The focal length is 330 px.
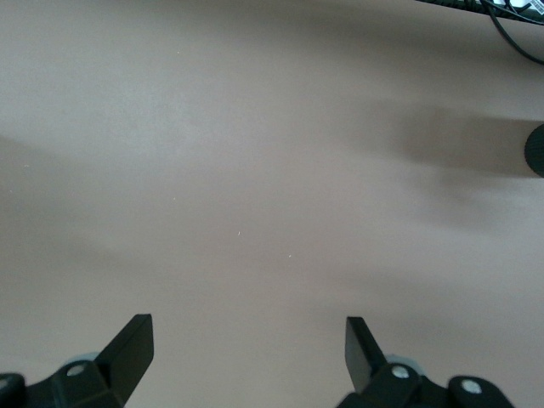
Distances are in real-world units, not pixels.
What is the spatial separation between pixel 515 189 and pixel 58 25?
0.843 m

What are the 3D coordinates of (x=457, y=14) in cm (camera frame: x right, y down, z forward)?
(30.5, -31.7, 54.1)

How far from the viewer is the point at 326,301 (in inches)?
22.96

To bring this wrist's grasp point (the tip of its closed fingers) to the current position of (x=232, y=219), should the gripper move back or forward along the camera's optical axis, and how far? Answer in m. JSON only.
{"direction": "forward", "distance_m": 0.418}

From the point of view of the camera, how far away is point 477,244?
1.853 ft

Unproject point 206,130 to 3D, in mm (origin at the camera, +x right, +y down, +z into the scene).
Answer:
(-119, -131, 573)

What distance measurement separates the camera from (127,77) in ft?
1.881

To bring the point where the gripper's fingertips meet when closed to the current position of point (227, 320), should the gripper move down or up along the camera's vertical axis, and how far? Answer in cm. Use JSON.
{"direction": "down", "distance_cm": 14.8}

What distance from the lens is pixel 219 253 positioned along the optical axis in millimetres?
587

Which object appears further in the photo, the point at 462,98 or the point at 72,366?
the point at 462,98

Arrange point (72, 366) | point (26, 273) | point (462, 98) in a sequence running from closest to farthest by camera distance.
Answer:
point (72, 366), point (462, 98), point (26, 273)

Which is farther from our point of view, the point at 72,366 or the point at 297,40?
the point at 297,40

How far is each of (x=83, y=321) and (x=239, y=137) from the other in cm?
44.7

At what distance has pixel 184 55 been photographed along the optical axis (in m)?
0.566

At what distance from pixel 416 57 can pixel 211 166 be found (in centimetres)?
39.4

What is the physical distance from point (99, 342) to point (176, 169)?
13.95 inches

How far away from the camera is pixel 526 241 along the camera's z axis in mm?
561

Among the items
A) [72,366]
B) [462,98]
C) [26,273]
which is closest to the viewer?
[72,366]

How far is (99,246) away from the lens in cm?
59.6

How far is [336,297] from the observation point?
22.92 inches

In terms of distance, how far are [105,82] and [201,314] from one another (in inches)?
17.60

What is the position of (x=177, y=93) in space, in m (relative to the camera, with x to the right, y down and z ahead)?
(-0.169, -0.196, 0.571)

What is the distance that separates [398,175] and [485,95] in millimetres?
196

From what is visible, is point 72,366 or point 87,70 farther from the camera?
point 87,70

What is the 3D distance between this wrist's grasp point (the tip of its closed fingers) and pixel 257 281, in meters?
0.430

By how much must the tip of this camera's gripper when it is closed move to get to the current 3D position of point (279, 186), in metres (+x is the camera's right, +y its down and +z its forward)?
(0.020, -0.092, 0.410)

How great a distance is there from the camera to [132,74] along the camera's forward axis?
572mm
